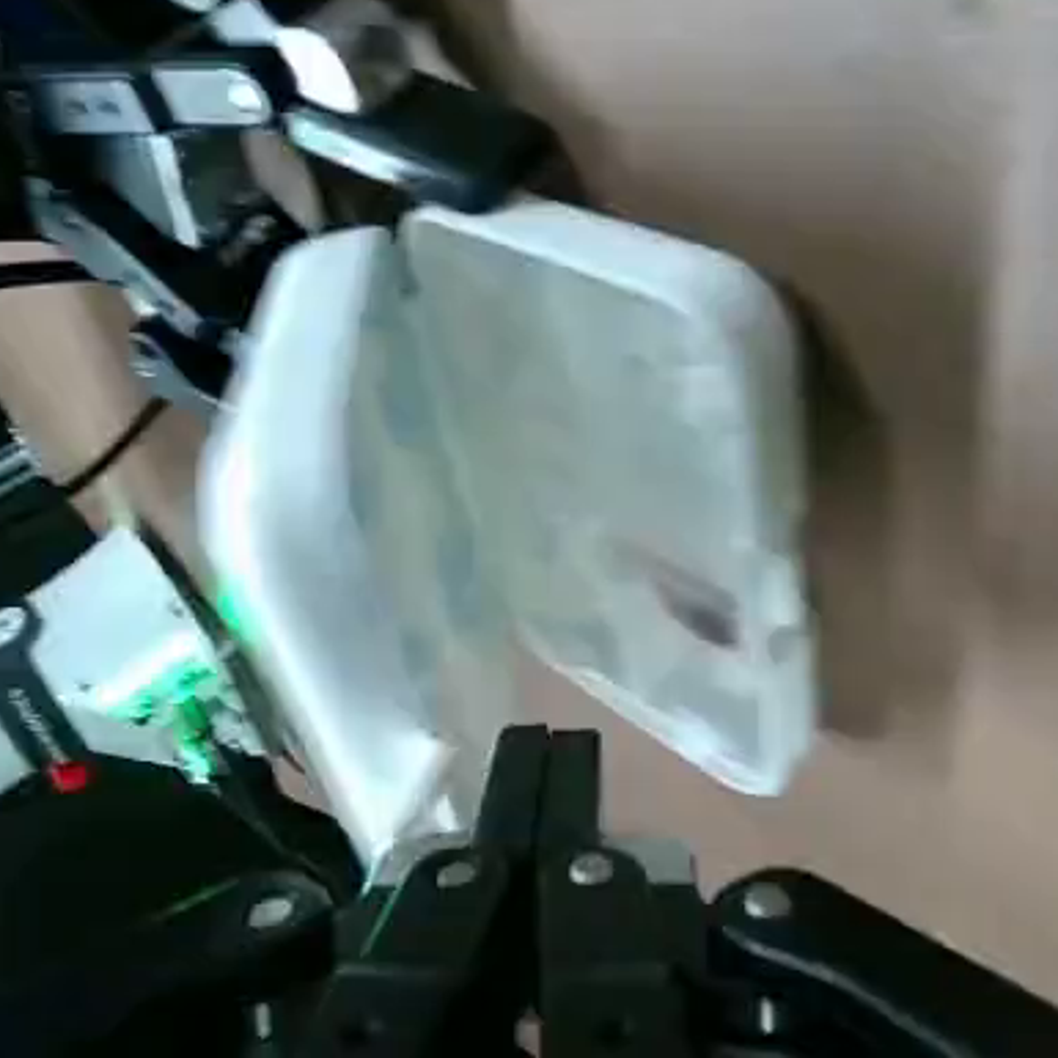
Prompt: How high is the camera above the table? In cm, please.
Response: 10.0 centimeters

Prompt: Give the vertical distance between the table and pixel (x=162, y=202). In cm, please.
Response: 4.1 centimeters

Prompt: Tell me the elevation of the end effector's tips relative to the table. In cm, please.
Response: 5.4 centimeters

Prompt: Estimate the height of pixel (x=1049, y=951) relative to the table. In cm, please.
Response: 0.0 centimeters

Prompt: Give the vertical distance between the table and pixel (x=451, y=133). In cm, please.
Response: 1.5 centimeters

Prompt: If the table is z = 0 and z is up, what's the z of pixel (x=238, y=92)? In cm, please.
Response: 3.5 centimeters

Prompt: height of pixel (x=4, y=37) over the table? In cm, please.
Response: 5.1 centimeters

